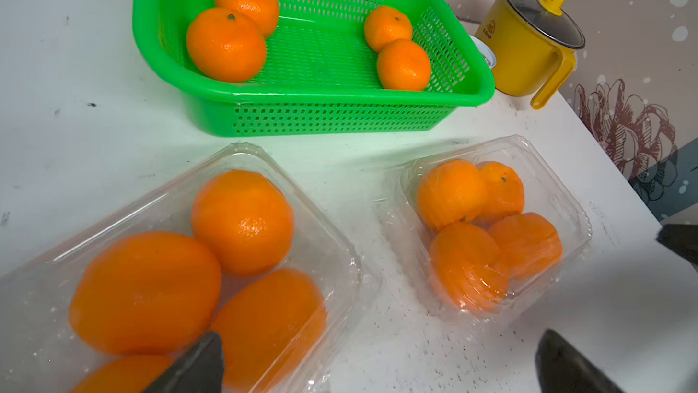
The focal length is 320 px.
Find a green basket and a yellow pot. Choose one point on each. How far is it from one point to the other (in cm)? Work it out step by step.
Green basket: at (320, 9), depth ≈ 47.5 cm
Yellow pot: at (531, 35), depth ≈ 51.3 cm
Difference in the image plane ≈ 32.9 cm
Depth difference = 51.3 - 47.5 = 3.8 cm
Straight-line distance = √(difference in the image plane² + depth difference²) = √(32.9² + 3.8²) = 33.1 cm
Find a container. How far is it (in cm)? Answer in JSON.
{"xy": [4, 357], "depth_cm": 19.0}
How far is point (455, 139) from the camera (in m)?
0.47
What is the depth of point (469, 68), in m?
0.43
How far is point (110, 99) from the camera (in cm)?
30.2
